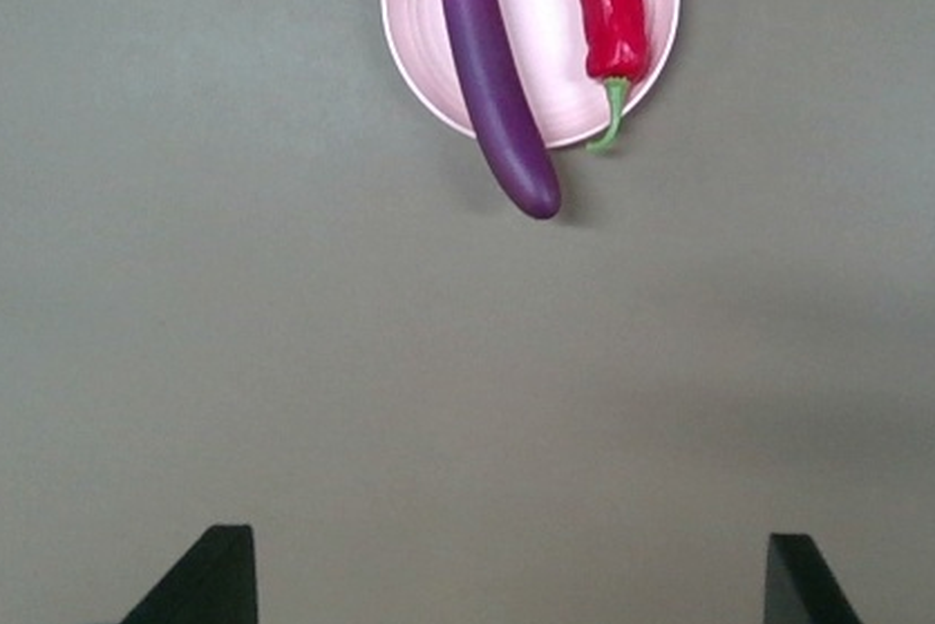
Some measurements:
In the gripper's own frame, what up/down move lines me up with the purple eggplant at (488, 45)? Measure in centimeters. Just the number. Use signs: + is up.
16

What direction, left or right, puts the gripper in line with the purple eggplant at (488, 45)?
left

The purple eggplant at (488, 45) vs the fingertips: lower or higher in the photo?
higher

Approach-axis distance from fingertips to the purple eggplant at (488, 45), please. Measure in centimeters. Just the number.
40

